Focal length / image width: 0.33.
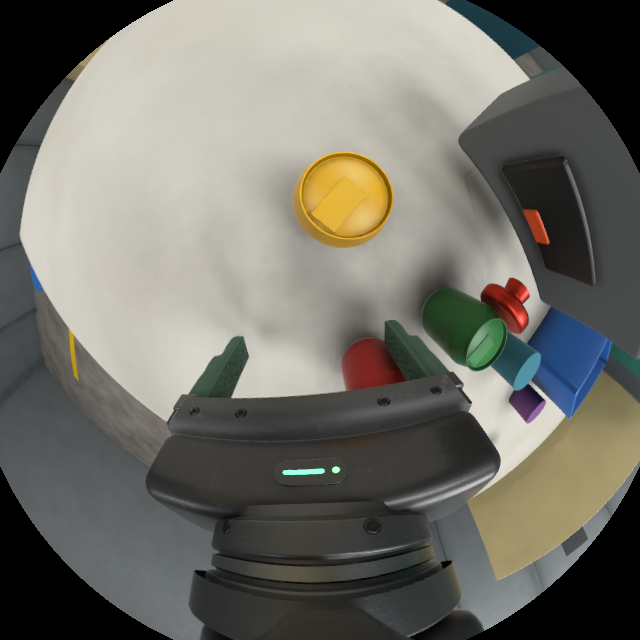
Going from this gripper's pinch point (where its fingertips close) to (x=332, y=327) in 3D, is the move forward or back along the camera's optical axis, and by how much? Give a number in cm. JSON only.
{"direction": "forward", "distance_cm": 2.6}

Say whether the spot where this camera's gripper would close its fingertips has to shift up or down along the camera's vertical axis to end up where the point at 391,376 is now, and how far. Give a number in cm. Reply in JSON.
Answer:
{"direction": "down", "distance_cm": 2.2}

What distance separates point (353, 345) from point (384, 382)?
5.5 cm

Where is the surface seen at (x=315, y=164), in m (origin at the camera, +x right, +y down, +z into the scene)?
(-0.002, -0.069, 0.077)

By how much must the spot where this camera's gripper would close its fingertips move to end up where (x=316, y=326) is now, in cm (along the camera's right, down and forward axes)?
(0.1, -1.0, 2.5)

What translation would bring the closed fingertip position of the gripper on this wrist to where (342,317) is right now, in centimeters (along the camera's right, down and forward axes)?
(2.4, -1.8, 2.2)

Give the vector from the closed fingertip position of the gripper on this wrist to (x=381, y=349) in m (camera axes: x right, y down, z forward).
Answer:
(0.053, 0.008, 0.000)

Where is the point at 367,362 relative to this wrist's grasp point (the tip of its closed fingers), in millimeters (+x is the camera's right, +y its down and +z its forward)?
(39, 16, -13)

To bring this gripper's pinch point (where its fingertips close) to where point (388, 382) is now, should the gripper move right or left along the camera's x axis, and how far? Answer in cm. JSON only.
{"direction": "right", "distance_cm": 4.9}

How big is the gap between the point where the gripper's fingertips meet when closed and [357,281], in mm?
60

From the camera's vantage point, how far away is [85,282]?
15.4 cm

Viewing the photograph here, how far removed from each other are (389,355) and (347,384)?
0.04 metres

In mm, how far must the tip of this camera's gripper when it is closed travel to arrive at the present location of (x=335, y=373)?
63

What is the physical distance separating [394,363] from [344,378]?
0.142ft

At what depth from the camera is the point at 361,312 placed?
0.18m

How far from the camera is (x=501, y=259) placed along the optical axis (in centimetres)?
16.5

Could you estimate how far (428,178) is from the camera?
0.453ft

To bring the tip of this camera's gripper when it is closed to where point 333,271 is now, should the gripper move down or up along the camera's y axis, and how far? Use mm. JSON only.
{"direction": "up", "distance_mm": 55}

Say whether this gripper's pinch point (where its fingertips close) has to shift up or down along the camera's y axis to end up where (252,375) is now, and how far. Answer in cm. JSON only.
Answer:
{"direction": "down", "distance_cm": 4.2}

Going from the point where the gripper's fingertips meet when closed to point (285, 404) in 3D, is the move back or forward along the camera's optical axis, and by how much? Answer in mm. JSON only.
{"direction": "back", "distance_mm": 92}
